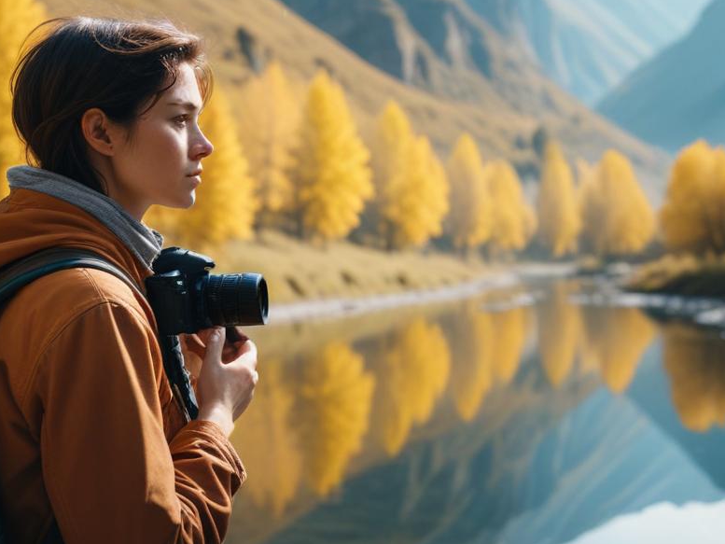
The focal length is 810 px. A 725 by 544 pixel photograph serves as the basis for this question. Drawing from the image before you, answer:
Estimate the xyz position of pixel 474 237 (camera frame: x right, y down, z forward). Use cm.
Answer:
(897, -284, 6748)

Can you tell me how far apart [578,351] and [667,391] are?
223 inches

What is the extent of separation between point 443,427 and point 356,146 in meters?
33.7

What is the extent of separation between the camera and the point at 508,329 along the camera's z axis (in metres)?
26.4

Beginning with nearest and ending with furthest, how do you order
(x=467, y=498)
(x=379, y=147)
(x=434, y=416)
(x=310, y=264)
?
(x=467, y=498) → (x=434, y=416) → (x=310, y=264) → (x=379, y=147)

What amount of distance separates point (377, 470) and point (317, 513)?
1886 mm

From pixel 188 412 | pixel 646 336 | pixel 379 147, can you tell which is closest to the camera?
pixel 188 412

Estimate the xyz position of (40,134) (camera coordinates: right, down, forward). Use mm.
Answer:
(-708, -302, 1711)

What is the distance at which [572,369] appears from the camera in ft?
61.7

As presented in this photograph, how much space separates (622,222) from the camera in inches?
2855

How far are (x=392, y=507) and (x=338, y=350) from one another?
37.2ft

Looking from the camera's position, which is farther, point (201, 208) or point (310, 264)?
point (310, 264)

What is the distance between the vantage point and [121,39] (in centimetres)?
168

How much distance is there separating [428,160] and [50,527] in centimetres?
5696

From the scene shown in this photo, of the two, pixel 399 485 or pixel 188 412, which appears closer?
pixel 188 412

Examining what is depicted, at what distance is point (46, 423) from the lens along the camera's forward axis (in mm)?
1362

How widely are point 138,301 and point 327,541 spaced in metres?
6.51

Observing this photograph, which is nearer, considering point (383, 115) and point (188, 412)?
point (188, 412)

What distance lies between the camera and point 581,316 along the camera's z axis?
101 feet

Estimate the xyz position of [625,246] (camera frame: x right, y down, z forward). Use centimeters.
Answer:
(2236, -222, 7286)

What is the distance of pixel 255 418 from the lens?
12.4 meters

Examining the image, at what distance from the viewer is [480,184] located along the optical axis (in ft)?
221

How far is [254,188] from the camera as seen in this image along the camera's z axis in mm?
41550
